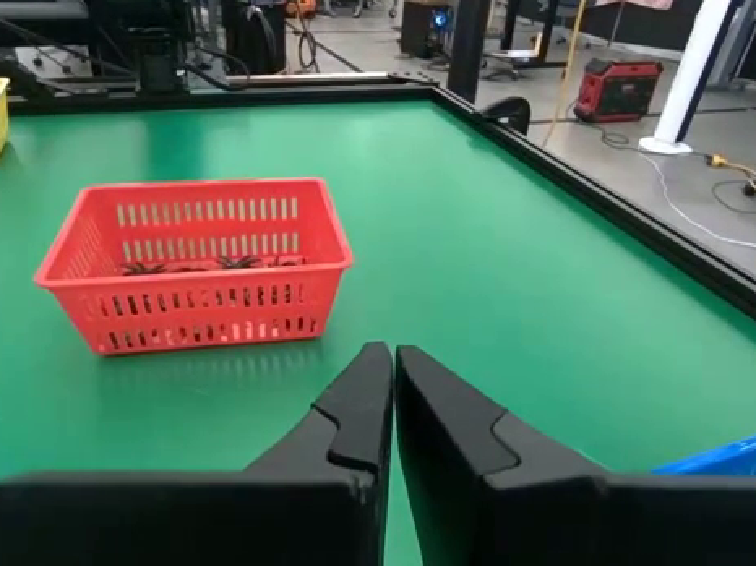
<question>Going 0.1 meters along the direction the fingers point: short of the red tray @ column 198, row 286 still?
Options: Yes | No</question>
<answer>Yes</answer>
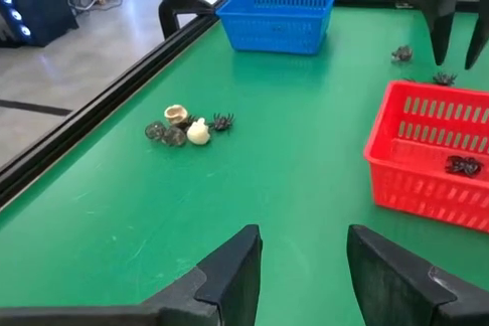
<question>Going 0.3 meters along the direction the fingers point: short of the black spider @ column 464, row 165 still?
Options: No | Yes</question>
<answer>No</answer>
